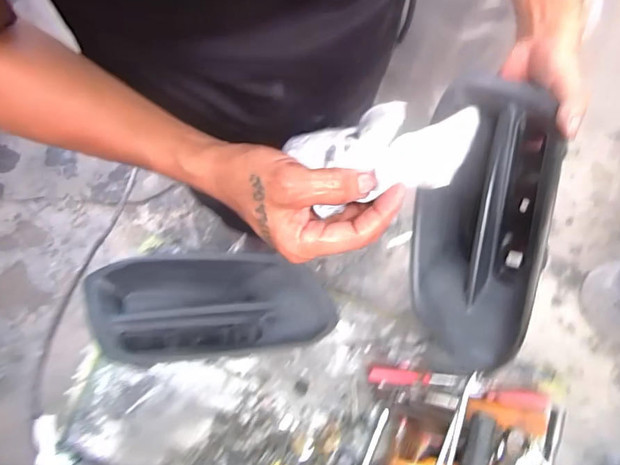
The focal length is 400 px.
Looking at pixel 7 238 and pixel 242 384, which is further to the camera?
pixel 7 238

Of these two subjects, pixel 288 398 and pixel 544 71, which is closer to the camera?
pixel 544 71

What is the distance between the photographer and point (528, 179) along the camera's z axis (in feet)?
1.369

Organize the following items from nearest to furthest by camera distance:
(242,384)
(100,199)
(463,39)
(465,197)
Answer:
(465,197), (242,384), (463,39), (100,199)

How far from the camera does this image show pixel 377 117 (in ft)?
1.031

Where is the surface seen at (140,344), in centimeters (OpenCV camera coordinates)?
(-19.9, 13.1, 46.4)

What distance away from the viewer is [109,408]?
491 mm

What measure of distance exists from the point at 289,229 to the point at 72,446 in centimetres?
42.0

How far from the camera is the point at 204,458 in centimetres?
48.7

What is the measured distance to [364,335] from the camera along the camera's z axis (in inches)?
21.42

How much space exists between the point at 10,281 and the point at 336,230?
52.88 inches

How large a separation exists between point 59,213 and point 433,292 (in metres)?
1.299

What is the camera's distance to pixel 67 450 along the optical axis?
1.488 ft

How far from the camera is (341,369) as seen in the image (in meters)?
0.536

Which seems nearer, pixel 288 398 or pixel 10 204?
pixel 288 398

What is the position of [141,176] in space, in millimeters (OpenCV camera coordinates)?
(-533, -177, 1251)

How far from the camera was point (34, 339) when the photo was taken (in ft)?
3.979

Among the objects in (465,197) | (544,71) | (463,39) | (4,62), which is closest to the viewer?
(4,62)

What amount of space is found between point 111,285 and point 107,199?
3.126 ft

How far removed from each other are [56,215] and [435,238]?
1.300 meters

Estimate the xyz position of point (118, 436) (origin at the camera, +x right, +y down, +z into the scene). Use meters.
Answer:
(-0.236, 0.252, 0.487)

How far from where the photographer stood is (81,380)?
532 mm

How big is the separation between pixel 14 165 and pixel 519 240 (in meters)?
1.466
